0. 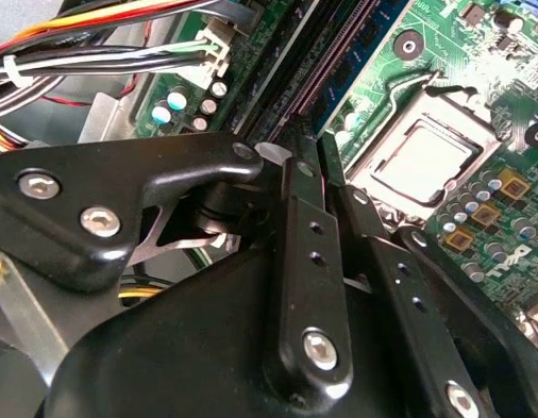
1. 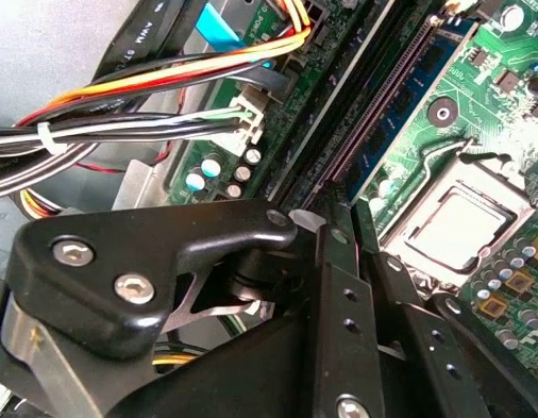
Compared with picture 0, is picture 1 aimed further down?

no

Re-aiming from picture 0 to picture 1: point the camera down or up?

up

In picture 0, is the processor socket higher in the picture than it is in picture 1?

yes

